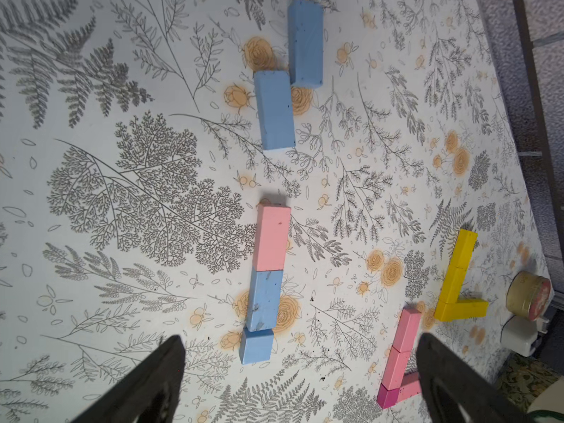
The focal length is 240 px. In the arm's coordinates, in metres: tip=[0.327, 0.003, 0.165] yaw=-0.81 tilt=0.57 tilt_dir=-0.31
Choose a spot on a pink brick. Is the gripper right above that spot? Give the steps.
Pink brick: pixel (272, 238)
Spot straight below the gripper: (219, 239)
Error right in the image ≈ 0.045 m
Error up in the image ≈ -0.002 m
Image right, in the arm's axes = (cos(yaw), sin(yaw)) = (cos(-0.81), sin(-0.81)) = (0.689, -0.724)
Image up, in the arm's axes = (-sin(yaw), cos(yaw)) = (0.724, 0.689)
Move = error right * image right + error up * image up = 0.045 * (0.689, -0.724) + (-0.002) * (0.724, 0.689) = (0.030, -0.034) m
New position = tip + move = (0.327, 0.003) + (0.030, -0.034) = (0.357, -0.031) m
Length of the move = sqrt(0.030^2 + (-0.034)^2) = 0.045 m
Lined up (within 0.02 m)? 0.045 >= 0.02, so no
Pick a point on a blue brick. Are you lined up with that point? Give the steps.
Blue brick: pixel (265, 300)
Spot straight below the gripper: (219, 239)
Error right in the image ≈ 0.037 m
Error up in the image ≈ -0.061 m
Image right, in the arm's axes = (cos(yaw), sin(yaw)) = (cos(-0.81), sin(-0.81)) = (0.689, -0.724)
Image up, in the arm's axes = (-sin(yaw), cos(yaw)) = (0.724, 0.689)
Move = error right * image right + error up * image up = 0.037 * (0.689, -0.724) + (-0.061) * (0.724, 0.689) = (-0.019, -0.069) m
New position = tip + move = (0.327, 0.003) + (-0.019, -0.069) = (0.308, -0.066) m
Length of the move = sqrt((-0.019)^2 + (-0.069)^2) = 0.072 m
Lined up (within 0.02 m)? 0.072 >= 0.02, so no
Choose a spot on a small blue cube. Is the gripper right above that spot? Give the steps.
Small blue cube: pixel (256, 345)
Spot straight below the gripper: (219, 239)
Error right in the image ≈ 0.026 m
Error up in the image ≈ -0.106 m
Image right, in the arm's axes = (cos(yaw), sin(yaw)) = (cos(-0.81), sin(-0.81)) = (0.689, -0.724)
Image up, in the arm's axes = (-sin(yaw), cos(yaw)) = (0.724, 0.689)
Move = error right * image right + error up * image up = 0.026 * (0.689, -0.724) + (-0.106) * (0.724, 0.689) = (-0.059, -0.092) m
New position = tip + move = (0.327, 0.003) + (-0.059, -0.092) = (0.268, -0.089) m
Length of the move = sqrt((-0.059)^2 + (-0.092)^2) = 0.109 m
Lined up (within 0.02 m)? 0.109 >= 0.02, so no
